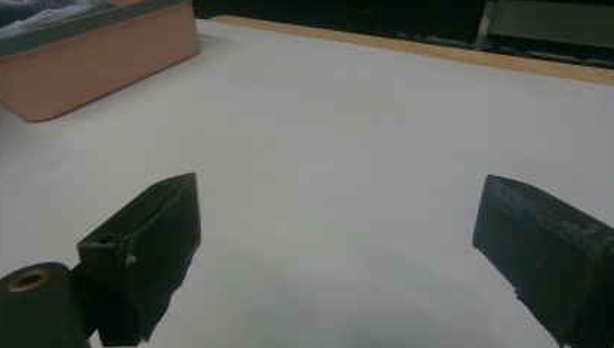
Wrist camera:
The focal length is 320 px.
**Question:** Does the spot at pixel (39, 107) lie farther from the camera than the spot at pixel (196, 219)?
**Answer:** yep

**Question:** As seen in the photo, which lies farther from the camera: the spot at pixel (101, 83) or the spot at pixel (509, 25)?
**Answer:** the spot at pixel (509, 25)

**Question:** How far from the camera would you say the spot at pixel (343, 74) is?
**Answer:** 15in

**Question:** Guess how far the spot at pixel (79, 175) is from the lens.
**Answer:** 11in

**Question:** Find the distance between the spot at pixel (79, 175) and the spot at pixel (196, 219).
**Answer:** 10in

